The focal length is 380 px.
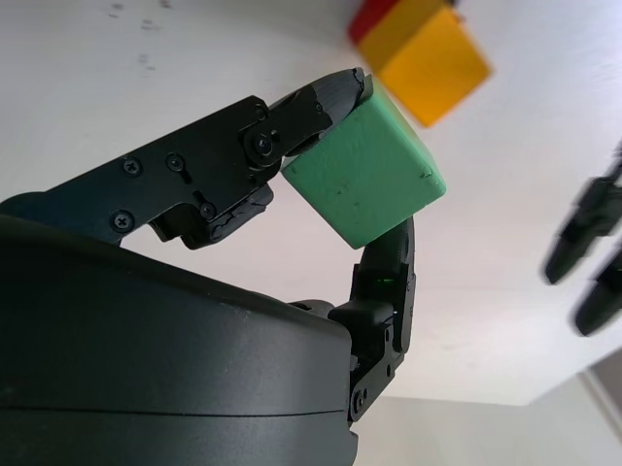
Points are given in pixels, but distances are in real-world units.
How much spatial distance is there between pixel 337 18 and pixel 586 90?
225 mm

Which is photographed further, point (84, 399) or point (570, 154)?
point (570, 154)

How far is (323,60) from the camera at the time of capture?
0.925 feet

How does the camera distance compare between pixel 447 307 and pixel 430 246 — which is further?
pixel 447 307

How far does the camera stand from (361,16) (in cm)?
25.2

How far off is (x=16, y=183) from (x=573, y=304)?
2.267 feet

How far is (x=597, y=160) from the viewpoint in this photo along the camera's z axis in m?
0.376

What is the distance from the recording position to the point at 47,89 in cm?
28.3

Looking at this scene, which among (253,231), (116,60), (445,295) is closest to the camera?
(116,60)

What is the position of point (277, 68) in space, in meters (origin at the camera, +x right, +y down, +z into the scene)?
(-0.031, -0.123, 0.283)

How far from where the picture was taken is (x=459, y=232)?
1.394 feet

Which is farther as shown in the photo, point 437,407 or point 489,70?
point 437,407

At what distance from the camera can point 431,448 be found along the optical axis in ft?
2.228

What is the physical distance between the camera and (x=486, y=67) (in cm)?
19.7

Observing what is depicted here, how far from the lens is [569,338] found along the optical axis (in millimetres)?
620

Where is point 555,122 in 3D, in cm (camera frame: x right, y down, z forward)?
(21.3, -10.0, 34.1)

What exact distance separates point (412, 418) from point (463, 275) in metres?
0.372

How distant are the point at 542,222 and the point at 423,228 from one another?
0.462 ft

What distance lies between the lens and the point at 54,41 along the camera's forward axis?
0.855ft

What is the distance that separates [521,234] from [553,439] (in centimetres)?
55.4

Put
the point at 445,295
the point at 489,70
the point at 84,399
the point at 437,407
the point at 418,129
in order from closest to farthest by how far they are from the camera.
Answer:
1. the point at 84,399
2. the point at 489,70
3. the point at 418,129
4. the point at 445,295
5. the point at 437,407

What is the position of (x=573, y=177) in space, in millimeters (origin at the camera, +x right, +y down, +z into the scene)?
(261, -58, 387)

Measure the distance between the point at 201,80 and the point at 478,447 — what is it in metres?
0.759
